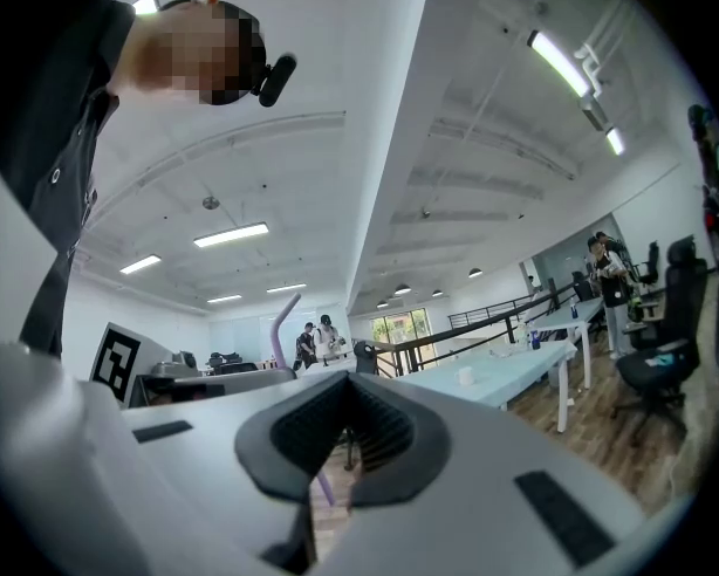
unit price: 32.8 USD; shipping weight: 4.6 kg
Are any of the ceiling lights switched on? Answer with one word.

Yes

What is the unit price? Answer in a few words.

32.8 USD

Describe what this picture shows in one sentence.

A fisheye view from a gripper shows a large white room with tables, office chairs, a dark railing and several people, one of them close by at the upper left with a blurred face.

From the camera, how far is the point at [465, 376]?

About 0.86 metres

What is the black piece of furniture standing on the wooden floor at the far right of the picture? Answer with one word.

Chair

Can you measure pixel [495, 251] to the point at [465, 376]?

About 6.93 metres

